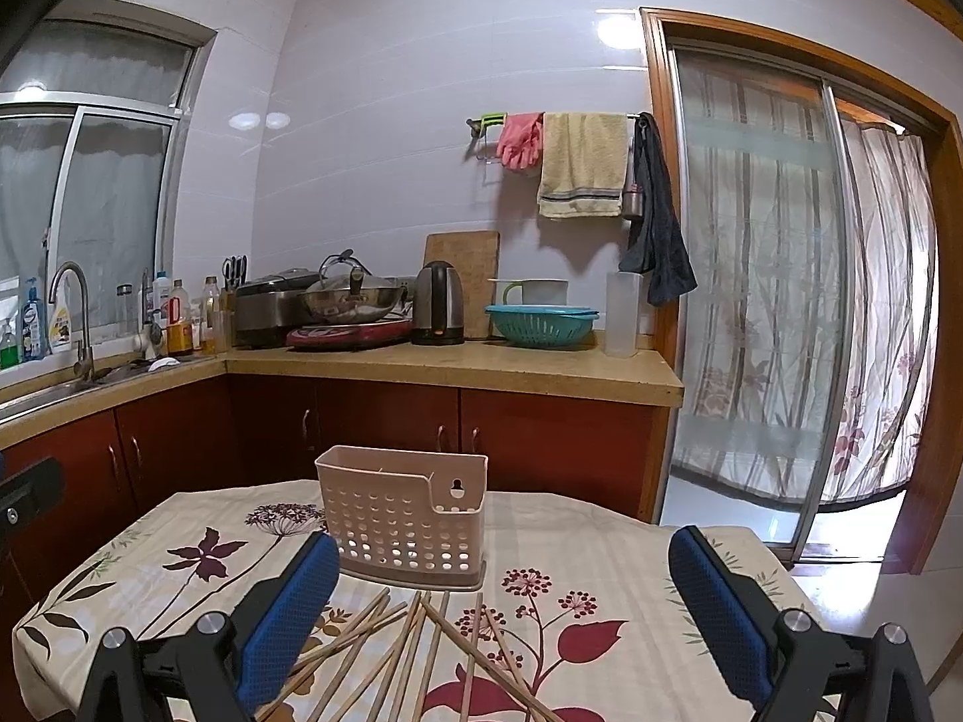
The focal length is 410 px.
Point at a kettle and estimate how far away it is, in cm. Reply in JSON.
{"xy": [437, 286], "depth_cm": 102.3}
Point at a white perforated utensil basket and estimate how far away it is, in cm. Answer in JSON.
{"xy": [404, 514], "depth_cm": 41.0}
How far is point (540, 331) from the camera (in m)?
1.008
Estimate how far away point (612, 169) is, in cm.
99.4
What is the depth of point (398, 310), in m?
1.182
